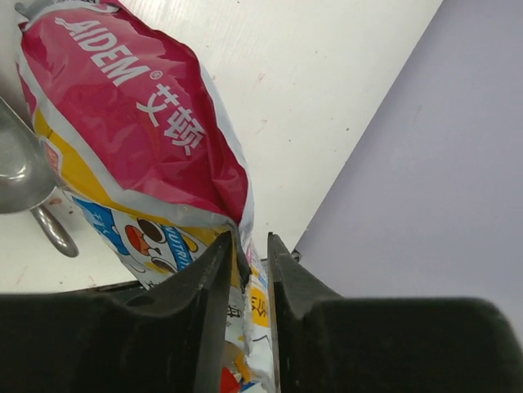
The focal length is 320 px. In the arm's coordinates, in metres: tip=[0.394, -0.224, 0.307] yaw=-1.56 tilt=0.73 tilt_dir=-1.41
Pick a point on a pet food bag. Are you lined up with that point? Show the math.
Pet food bag: pixel (133, 128)
Spot straight below the gripper: (249, 240)
Error right in the image ≈ -0.008 m
Error up in the image ≈ 0.022 m
Image right, in the arm's axes = (cos(yaw), sin(yaw)) = (cos(-1.56), sin(-1.56)) = (0.011, -1.000)
Image up, in the arm's axes = (-sin(yaw), cos(yaw)) = (1.000, 0.011)
Move = error right * image right + error up * image up = -0.008 * (0.011, -1.000) + 0.022 * (1.000, 0.011) = (0.022, 0.008) m
New position = tip + move = (0.394, -0.224) + (0.022, 0.008) = (0.416, -0.216) m
Length of the move = sqrt(0.022^2 + 0.008^2) = 0.023 m
Lined up (within 0.02 m)? 0.023 >= 0.02, so no
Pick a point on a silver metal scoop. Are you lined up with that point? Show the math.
Silver metal scoop: pixel (28, 183)
Spot straight below the gripper: (249, 240)
Error right in the image ≈ -0.076 m
Error up in the image ≈ -0.100 m, after correcting for the viewing angle (in raw pixels, the point is above the landing spot)
Image right, in the arm's axes = (cos(yaw), sin(yaw)) = (cos(-1.56), sin(-1.56)) = (0.011, -1.000)
Image up, in the arm's axes = (-sin(yaw), cos(yaw)) = (1.000, 0.011)
Move = error right * image right + error up * image up = -0.076 * (0.011, -1.000) + (-0.100) * (1.000, 0.011) = (-0.101, 0.075) m
New position = tip + move = (0.394, -0.224) + (-0.101, 0.075) = (0.293, -0.149) m
Length of the move = sqrt((-0.101)^2 + 0.075^2) = 0.126 m
Lined up (within 0.02 m)? 0.126 >= 0.02, so no
